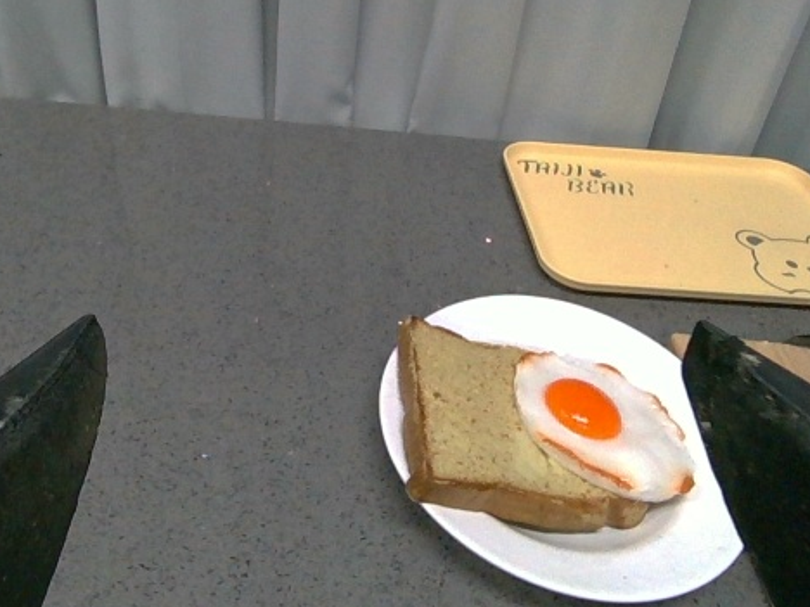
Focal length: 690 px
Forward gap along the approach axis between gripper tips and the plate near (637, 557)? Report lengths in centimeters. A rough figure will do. 13 cm.
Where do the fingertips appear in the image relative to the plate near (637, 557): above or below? Above.
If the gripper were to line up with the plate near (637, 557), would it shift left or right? Right.
